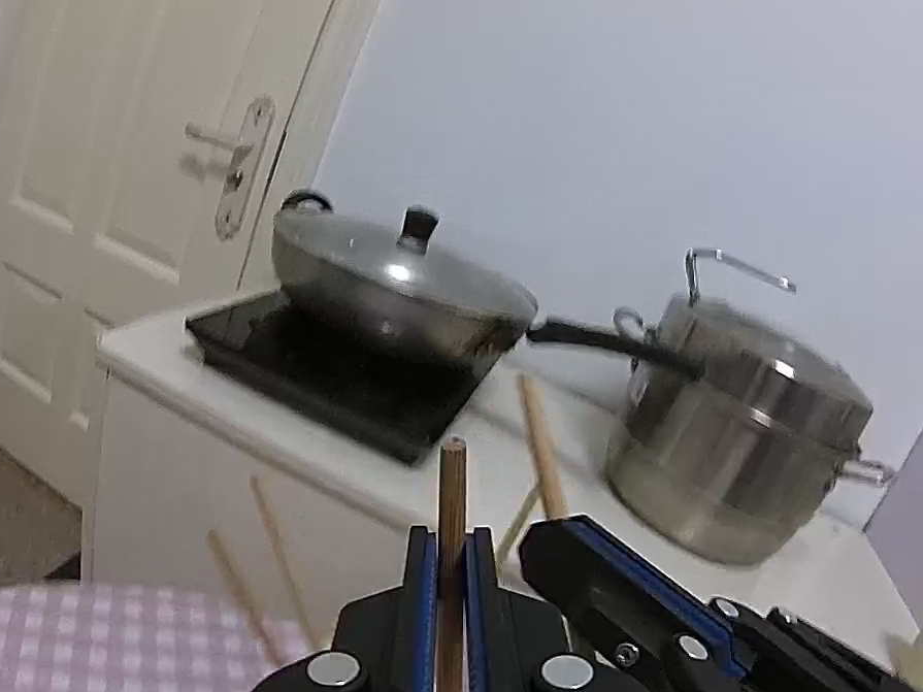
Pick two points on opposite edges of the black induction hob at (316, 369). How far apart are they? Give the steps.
Physical size: about 28.5 cm
Endpoints: (185, 325), (457, 416)
Apparent size = sqrt((457 - 185)^2 + (416 - 325)^2) = 287 px
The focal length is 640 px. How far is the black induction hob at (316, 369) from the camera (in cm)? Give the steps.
Distance = focal length * physical size / apparent size = 640 * 28.5 / 287 = 63.6 cm
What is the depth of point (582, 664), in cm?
7.9
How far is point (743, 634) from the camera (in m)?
0.133
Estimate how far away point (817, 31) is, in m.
0.717
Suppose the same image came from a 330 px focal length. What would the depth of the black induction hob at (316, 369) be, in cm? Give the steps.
Distance = focal length * physical size / apparent size = 330 * 28.5 / 287 = 32.8 cm
